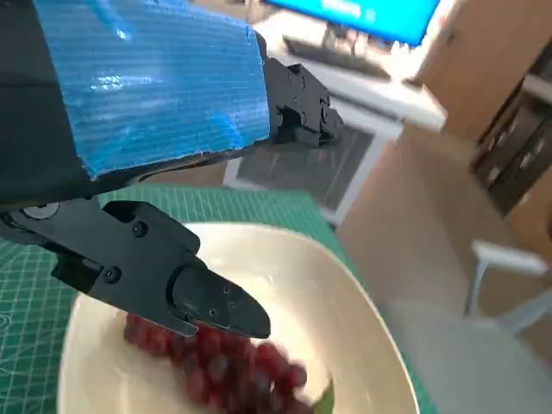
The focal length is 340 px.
the spot at (456, 77) minus the plate at (366, 304) depth ... 107.9 in
nearer of the spot at (502, 138) and the grapes at (225, 365) ... The grapes at (225, 365)
the spot at (500, 129) depth value ... 96.5 in
the spot at (423, 20) z-depth ... 42.9 in
